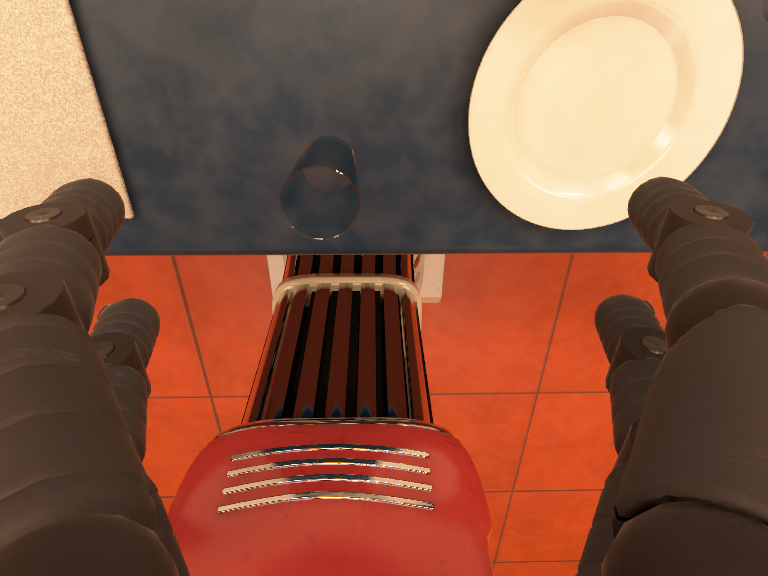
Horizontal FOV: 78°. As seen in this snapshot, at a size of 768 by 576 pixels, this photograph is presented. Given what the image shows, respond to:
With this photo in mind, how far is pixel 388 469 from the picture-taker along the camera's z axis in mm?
477

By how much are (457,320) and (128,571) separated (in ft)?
5.096

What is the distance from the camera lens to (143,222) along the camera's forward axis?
21.32 inches

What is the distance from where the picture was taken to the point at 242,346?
5.282 feet

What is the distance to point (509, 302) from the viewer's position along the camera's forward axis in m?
1.534

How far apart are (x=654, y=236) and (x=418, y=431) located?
45.0 cm

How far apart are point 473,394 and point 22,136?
61.27 inches

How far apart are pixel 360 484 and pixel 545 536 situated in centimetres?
224.6

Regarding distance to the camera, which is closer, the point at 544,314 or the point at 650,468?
the point at 650,468

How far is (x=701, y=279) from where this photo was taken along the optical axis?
8.3cm

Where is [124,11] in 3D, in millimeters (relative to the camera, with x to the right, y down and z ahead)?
(-234, -249, 429)

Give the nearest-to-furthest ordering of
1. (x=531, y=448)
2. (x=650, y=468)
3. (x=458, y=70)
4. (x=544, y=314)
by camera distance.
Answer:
1. (x=650, y=468)
2. (x=458, y=70)
3. (x=544, y=314)
4. (x=531, y=448)

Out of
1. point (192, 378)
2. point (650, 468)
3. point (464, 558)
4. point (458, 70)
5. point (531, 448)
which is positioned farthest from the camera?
point (531, 448)

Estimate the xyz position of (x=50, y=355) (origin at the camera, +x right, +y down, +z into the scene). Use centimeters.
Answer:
(-4.3, 0.9, 6.2)

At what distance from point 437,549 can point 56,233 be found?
0.430m

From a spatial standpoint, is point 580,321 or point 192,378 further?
point 192,378

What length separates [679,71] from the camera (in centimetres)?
46.0

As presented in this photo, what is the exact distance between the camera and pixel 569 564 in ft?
8.027

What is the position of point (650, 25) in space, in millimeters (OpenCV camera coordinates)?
(246, -242, 439)

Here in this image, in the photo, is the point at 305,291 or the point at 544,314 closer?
the point at 305,291

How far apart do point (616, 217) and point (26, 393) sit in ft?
1.866

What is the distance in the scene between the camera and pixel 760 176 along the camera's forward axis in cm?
52.8

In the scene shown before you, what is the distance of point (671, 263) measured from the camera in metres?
0.093
